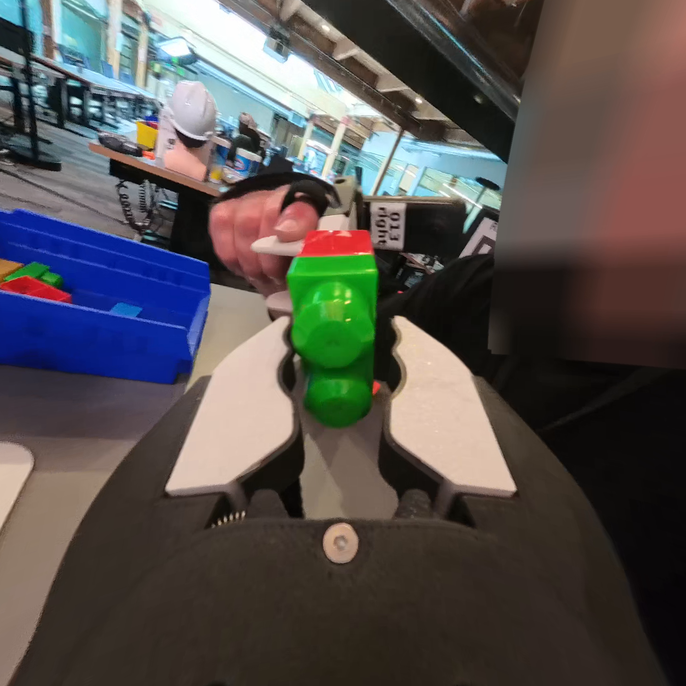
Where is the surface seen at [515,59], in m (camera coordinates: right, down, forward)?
(2.083, -3.428, 3.484)

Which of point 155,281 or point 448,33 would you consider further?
point 448,33

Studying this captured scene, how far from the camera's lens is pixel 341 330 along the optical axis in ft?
0.30

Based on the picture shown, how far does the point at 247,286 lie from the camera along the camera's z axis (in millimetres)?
2430

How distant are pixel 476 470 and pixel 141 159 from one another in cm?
178.0

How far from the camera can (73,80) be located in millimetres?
4129

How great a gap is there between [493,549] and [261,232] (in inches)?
8.00

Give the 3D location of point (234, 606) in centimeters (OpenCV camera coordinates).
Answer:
(-1.6, 3.9, 4.2)

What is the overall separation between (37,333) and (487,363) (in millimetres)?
518

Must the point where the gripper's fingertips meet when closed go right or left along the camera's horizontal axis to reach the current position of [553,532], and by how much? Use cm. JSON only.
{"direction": "right", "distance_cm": 4.0}

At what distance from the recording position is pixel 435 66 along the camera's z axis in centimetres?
353.7

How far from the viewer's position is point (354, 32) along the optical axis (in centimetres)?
322.0

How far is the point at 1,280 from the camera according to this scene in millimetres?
380

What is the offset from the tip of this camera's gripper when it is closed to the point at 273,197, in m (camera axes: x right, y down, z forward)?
(-0.047, -0.089, 0.054)

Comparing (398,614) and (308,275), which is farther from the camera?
(308,275)

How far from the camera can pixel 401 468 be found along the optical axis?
7.0 cm

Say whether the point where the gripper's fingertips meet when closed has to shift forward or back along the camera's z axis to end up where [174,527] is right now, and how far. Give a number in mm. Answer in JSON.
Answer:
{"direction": "back", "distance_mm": 88}

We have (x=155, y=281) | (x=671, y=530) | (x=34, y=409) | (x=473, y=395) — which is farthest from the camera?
(x=155, y=281)

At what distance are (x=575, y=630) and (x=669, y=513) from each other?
1.070ft

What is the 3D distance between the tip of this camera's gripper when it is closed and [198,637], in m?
0.12

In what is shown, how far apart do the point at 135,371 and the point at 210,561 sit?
391mm

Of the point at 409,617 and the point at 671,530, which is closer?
the point at 409,617

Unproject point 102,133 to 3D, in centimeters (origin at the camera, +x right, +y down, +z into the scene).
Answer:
(-101.6, -88.5, 121.7)

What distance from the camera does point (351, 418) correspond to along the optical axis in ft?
0.35

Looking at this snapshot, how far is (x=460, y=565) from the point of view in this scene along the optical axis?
0.05 m

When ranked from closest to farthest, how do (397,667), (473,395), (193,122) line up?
(397,667), (473,395), (193,122)

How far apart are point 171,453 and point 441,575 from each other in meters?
0.06
